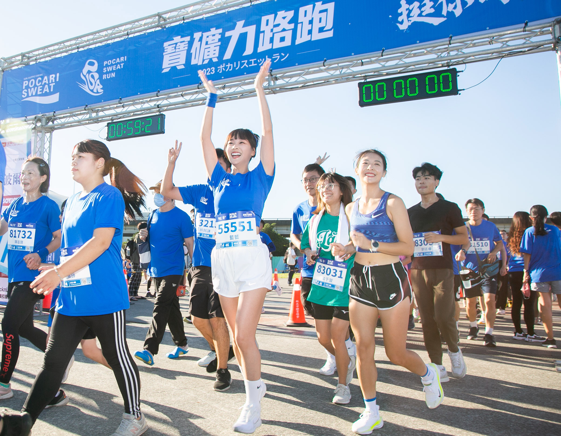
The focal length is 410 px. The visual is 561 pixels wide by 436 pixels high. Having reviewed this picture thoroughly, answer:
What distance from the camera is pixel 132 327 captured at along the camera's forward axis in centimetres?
666

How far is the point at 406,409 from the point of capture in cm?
307

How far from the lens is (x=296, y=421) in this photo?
2.82 meters

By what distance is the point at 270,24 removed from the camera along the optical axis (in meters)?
9.66

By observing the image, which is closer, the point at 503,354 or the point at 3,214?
the point at 3,214

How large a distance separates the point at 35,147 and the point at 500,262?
12704 millimetres

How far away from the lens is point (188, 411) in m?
2.96

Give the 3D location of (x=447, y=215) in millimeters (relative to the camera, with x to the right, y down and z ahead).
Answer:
(1673, -22, 4109)

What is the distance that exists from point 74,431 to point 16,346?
1.07 meters

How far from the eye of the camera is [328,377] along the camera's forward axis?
13.1ft

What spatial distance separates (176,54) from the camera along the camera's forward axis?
10789 millimetres

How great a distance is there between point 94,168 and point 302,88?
25.0ft

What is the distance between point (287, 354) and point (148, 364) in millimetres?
1613

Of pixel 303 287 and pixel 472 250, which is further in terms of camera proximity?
pixel 472 250

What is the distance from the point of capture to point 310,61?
9.20 m

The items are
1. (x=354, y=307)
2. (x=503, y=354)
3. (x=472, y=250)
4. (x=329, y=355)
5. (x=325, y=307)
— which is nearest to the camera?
(x=354, y=307)

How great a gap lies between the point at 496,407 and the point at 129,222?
186 inches

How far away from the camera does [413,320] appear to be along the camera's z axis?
23.2ft

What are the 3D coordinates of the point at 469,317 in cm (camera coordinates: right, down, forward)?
(285, 150, 618)

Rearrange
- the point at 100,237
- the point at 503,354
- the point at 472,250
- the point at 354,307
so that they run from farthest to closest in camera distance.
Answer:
the point at 472,250 > the point at 503,354 > the point at 354,307 > the point at 100,237

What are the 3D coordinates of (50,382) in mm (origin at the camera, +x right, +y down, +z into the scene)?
(-1294, 929, 2314)

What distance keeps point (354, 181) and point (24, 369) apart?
420 centimetres
